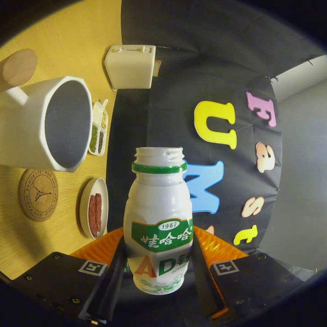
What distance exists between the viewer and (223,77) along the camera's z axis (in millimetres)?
814

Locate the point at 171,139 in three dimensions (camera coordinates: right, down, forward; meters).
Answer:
(0.044, -0.142, 0.763)

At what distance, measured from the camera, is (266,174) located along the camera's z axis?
850 millimetres

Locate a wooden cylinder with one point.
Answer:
(3, 77)

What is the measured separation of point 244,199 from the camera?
0.820m

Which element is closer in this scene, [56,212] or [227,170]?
[56,212]

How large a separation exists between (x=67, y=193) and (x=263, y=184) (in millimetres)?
1065

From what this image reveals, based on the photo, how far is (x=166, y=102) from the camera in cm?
76.0

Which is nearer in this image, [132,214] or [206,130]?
[132,214]

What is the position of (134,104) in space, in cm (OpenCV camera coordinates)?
(-15.6, -36.8, 73.5)

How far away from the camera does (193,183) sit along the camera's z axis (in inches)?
30.44

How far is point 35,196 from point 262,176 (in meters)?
1.089

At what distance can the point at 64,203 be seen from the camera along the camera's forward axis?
221 millimetres

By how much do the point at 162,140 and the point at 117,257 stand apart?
70.9 cm

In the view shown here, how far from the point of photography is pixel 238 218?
2.670 feet

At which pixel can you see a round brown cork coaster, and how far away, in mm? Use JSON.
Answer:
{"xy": [37, 194], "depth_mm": 141}

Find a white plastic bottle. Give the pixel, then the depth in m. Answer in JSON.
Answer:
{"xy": [159, 218], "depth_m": 0.090}

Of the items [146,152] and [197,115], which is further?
[197,115]

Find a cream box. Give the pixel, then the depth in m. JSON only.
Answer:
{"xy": [130, 66], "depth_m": 0.379}

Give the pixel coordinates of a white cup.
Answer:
[37, 123]

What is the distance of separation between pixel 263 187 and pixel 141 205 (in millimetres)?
1040

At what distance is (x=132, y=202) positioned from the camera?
0.099 meters
